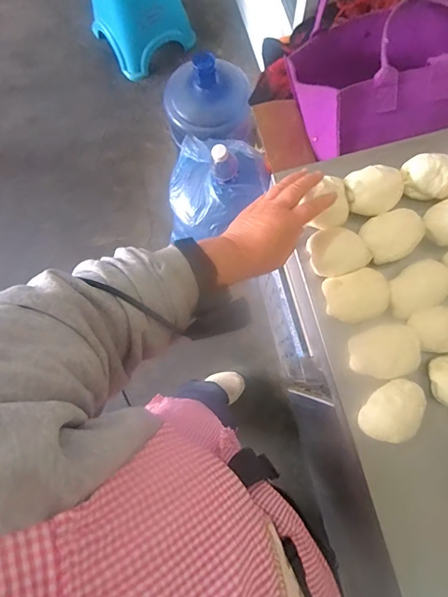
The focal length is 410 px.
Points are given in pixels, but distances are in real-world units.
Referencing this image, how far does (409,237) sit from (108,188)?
118.1 centimetres

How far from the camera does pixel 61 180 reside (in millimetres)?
1466

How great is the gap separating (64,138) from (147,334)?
137.6 centimetres

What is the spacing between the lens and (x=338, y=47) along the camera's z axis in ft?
2.38

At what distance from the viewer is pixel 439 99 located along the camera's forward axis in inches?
24.06

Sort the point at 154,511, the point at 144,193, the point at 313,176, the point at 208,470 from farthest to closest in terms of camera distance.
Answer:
the point at 144,193
the point at 313,176
the point at 208,470
the point at 154,511

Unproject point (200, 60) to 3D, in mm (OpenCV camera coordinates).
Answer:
(-58, -590, 1025)

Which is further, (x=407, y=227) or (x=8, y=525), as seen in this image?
(x=407, y=227)

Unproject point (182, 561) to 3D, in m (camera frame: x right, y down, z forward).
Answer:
(-0.019, 0.121, 0.191)

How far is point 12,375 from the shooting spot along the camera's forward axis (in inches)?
8.26

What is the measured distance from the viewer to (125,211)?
143.8 centimetres

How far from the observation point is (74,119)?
4.946ft

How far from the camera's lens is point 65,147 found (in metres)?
1.49

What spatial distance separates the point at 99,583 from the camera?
0.16m

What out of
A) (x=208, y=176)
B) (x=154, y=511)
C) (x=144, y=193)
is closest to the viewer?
(x=154, y=511)

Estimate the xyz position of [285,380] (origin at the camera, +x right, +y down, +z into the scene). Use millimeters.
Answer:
(187, 249, 1249)

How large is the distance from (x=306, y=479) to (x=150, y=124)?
128.6 cm

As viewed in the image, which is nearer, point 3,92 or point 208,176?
point 208,176

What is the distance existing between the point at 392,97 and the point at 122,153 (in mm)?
1090

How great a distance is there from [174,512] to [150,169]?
1.40 metres

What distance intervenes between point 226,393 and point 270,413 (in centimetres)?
14.6

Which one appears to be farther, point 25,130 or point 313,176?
point 25,130

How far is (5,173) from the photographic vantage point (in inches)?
57.23
